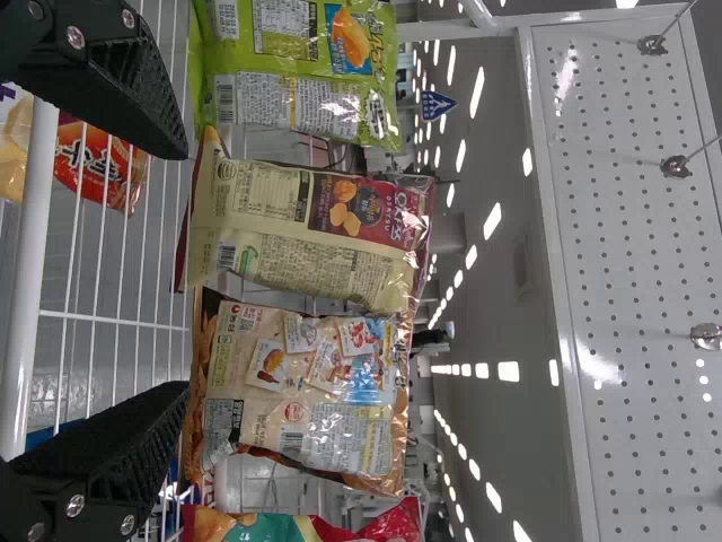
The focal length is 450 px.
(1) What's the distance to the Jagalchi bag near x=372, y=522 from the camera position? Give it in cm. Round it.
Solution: About 42 cm.
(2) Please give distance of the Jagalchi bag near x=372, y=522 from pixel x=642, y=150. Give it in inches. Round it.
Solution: About 18 in.
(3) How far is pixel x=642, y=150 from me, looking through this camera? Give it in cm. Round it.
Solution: About 47 cm.
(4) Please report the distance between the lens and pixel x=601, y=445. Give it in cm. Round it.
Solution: About 42 cm.
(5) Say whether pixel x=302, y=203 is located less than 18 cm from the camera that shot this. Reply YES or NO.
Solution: NO.
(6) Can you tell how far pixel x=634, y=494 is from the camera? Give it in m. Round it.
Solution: About 0.41 m.
